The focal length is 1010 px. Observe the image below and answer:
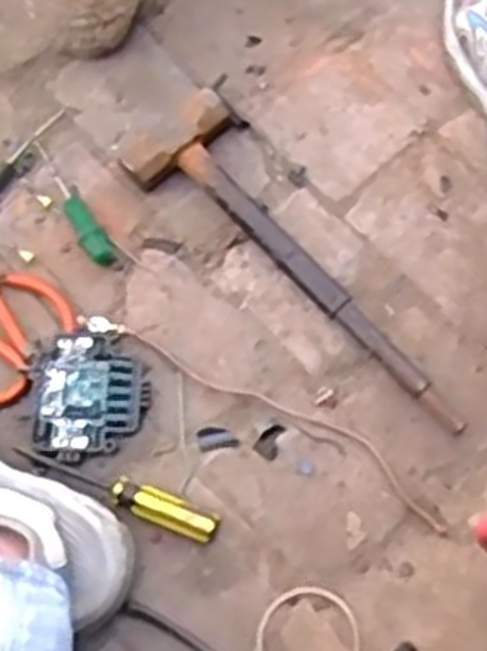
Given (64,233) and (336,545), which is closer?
(336,545)

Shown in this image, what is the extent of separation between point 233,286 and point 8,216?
20.3cm

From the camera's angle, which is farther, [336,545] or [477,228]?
[477,228]

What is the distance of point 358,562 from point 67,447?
0.237 metres

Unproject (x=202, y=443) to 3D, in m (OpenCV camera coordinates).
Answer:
(-0.032, 0.091, 0.807)

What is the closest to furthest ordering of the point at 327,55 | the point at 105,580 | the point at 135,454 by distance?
the point at 105,580 → the point at 135,454 → the point at 327,55

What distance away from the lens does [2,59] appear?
917 mm

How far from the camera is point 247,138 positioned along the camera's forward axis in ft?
2.919

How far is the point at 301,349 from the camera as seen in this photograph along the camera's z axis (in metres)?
0.824

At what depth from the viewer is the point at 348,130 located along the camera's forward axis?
885 millimetres

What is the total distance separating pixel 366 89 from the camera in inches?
35.51

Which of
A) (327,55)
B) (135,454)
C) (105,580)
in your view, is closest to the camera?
(105,580)

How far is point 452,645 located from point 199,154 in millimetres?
436

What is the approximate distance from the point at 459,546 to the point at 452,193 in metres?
0.296

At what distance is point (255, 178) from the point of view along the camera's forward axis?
878mm

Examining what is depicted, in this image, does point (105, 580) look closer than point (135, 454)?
Yes

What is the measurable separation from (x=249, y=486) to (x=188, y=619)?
0.102 m

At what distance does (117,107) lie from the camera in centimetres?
91.0

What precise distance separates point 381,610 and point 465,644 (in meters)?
0.065

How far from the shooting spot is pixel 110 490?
2.535 ft

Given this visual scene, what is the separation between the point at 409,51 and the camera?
35.84 inches

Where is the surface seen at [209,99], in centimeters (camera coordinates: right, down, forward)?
(-3.0, -19.6, 86.4)

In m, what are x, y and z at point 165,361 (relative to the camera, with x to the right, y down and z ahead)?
(-0.062, 0.028, 0.819)
